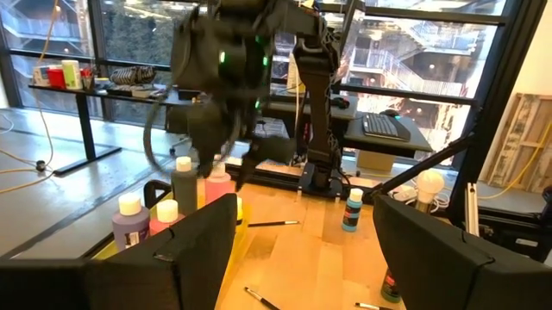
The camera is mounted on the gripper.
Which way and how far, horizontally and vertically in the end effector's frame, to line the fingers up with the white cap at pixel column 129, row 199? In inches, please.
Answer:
left 8.6 in and down 5.2 in
